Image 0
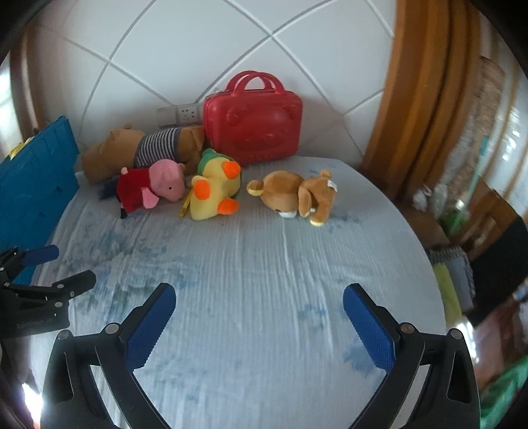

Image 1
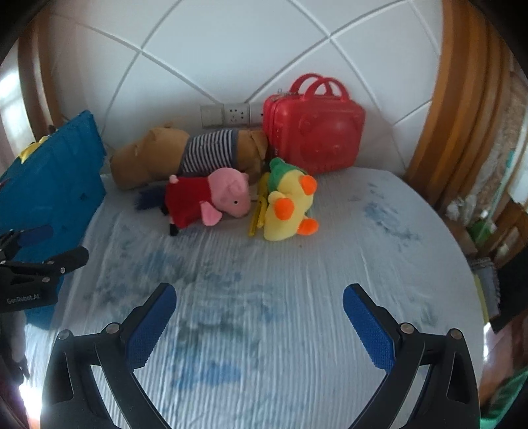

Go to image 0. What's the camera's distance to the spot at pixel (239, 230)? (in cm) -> 46.4 centimetres
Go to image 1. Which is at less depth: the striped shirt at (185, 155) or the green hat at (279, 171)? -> The green hat
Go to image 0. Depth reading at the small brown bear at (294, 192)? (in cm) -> 42.9 centimetres
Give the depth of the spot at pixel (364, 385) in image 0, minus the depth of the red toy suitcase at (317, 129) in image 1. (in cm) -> -21.1 centimetres
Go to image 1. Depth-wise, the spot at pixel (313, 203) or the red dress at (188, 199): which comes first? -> The red dress at (188, 199)
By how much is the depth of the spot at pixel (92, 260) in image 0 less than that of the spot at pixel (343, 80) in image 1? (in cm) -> 12.9 centimetres
